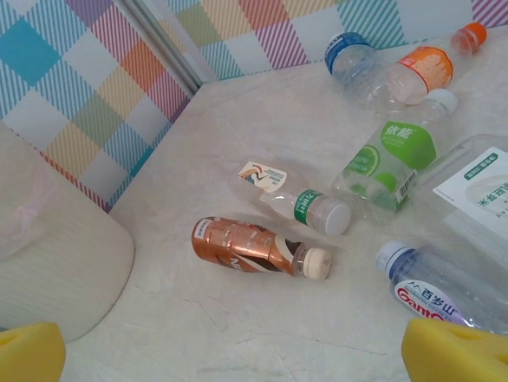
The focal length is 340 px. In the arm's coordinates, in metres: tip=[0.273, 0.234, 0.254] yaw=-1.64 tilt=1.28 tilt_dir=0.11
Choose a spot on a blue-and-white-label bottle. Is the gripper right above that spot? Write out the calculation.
Blue-and-white-label bottle: pixel (438, 291)
Going straight down, the gripper lands: below the image
Gap right in the image ≈ 0.063 m
Gap up in the image ≈ 0.088 m
Image right, in the arm's axes = (cos(yaw), sin(yaw)) = (cos(-1.64), sin(-1.64)) = (-0.069, -0.998)
Image up, in the arm's axes = (-sin(yaw), cos(yaw)) = (0.998, -0.069)
Move = gap right * image right + gap up * image up = 0.063 * (-0.069, -0.998) + 0.088 * (0.998, -0.069) = (0.083, -0.069) m
Goal = tip + move = (0.273, 0.234) + (0.083, -0.069) = (0.356, 0.165) m
Distance to move = sqrt(0.083^2 + (-0.069)^2) = 0.108 m
Lined up (within 0.02 m)? 0.108 >= 0.02, so no
